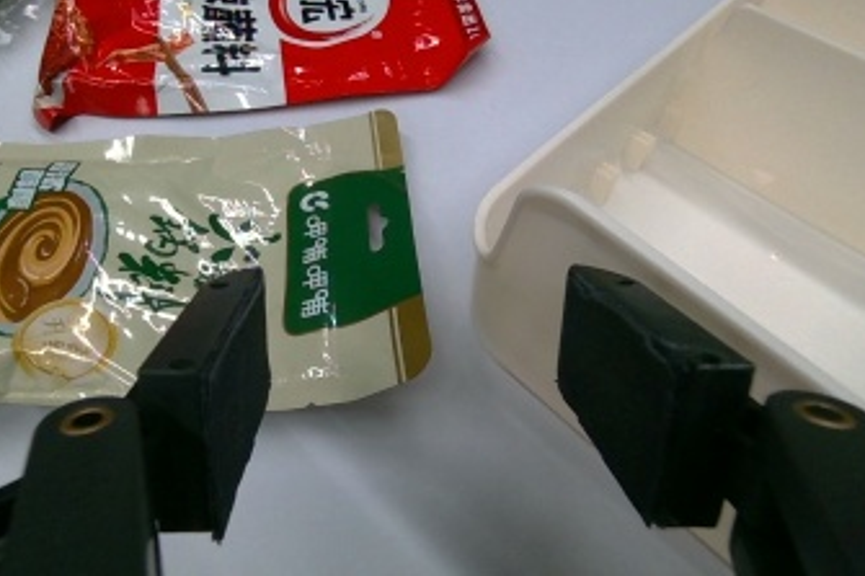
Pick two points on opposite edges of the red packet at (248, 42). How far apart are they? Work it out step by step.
Physical size ≈ 20.0 cm
Opposite edges: (47, 42), (484, 42)
Size in the image = 484 - 47 = 437 px
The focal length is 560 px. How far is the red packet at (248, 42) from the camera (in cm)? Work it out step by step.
Depth = focal length * physical size / size in the image = 560 * 20.0 / 437 = 25.6 cm
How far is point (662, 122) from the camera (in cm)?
22.5
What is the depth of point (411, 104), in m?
0.257
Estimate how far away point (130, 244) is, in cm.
20.1
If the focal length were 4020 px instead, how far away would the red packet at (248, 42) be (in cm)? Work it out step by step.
Depth = focal length * physical size / size in the image = 4020 * 20.0 / 437 = 184.0 cm
